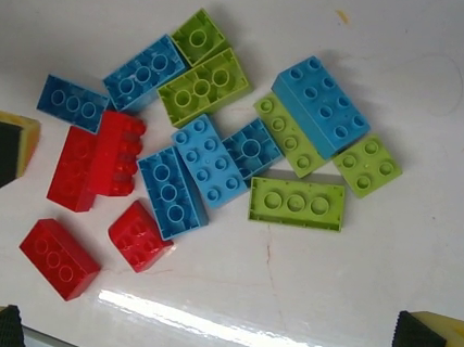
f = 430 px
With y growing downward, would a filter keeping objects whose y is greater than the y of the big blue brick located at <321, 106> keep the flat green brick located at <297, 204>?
Yes
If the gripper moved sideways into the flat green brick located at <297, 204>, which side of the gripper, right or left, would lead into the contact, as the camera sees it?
Right
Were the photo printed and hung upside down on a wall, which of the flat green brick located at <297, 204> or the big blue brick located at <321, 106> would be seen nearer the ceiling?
The flat green brick
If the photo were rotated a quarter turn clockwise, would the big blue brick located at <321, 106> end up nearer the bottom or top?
Bottom
